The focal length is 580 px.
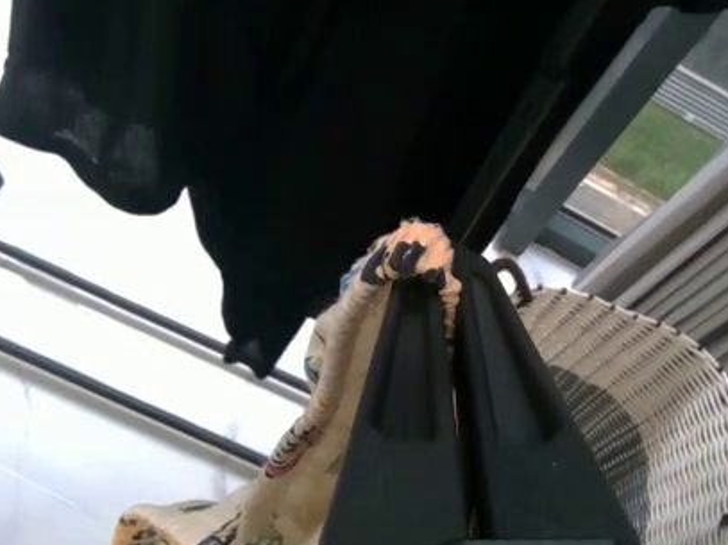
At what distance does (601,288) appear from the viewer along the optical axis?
1150 millimetres

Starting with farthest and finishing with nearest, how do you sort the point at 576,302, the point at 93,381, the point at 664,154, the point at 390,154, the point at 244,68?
the point at 664,154, the point at 93,381, the point at 576,302, the point at 390,154, the point at 244,68

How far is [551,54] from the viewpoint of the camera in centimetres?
37.3

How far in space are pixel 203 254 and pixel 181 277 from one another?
2.38 inches

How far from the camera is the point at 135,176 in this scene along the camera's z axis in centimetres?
32.6

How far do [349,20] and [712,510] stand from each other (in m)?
0.620

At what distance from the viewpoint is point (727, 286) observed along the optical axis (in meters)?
0.988

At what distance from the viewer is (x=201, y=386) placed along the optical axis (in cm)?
92.0

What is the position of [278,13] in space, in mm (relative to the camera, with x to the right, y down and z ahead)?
(-45, -139, 312)

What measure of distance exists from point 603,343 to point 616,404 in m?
0.113

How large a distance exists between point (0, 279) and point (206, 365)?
0.345 metres

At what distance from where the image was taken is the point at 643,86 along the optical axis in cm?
92.7

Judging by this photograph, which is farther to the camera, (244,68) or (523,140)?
(523,140)

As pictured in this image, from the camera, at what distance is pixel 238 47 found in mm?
314

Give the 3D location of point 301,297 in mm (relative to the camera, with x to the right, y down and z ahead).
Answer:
(-56, 23, 533)

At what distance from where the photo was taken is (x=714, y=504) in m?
0.605

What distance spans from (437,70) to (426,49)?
1.8 centimetres

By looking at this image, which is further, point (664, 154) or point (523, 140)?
point (664, 154)

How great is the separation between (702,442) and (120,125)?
28.13 inches

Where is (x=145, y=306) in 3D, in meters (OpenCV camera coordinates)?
(-0.354, 0.055, 0.959)

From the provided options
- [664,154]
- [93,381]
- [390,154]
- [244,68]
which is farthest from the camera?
[664,154]

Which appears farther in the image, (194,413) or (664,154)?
(664,154)

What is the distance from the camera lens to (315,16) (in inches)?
12.76
